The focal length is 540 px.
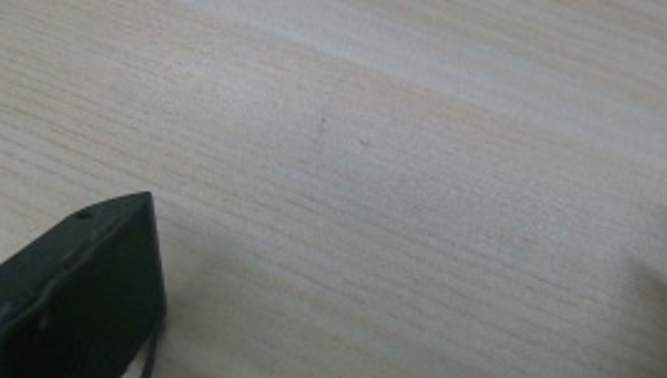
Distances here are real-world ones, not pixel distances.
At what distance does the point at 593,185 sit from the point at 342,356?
2.40 inches

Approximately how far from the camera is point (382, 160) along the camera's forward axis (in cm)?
11.3

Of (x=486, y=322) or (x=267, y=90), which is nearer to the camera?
(x=486, y=322)

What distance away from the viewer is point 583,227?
104mm

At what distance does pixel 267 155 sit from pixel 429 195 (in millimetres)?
35

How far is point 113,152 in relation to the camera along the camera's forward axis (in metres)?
0.118

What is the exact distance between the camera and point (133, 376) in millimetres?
98

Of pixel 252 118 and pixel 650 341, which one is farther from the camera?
pixel 252 118

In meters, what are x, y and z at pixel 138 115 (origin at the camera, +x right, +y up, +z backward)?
(-0.042, 0.016, -0.122)

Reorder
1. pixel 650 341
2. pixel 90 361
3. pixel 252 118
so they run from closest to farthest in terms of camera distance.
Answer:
1. pixel 90 361
2. pixel 650 341
3. pixel 252 118

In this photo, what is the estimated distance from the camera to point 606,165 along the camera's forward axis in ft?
0.358

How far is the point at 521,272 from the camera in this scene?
3.98 inches

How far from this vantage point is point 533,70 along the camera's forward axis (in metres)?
0.120

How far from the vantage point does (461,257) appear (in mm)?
103

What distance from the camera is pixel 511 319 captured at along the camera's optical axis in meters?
0.097

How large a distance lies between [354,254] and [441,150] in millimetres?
29

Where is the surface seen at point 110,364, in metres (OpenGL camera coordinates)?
(-0.029, -0.023, -0.073)

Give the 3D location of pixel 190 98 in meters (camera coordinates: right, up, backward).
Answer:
(-0.032, 0.020, -0.123)

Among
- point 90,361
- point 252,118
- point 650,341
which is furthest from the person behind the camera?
point 252,118

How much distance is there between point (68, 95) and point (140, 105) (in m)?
0.017

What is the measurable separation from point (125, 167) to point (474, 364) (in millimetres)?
80
